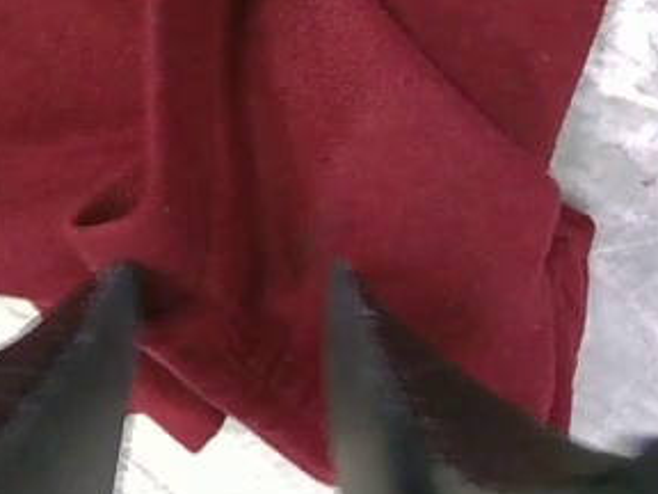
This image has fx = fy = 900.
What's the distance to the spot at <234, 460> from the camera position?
About 9.3 inches from the camera.
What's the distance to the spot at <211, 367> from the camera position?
About 6.9 inches from the camera.
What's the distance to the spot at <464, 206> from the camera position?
About 5.9 inches from the camera.
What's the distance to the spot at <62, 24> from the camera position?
About 6.8 inches from the camera.
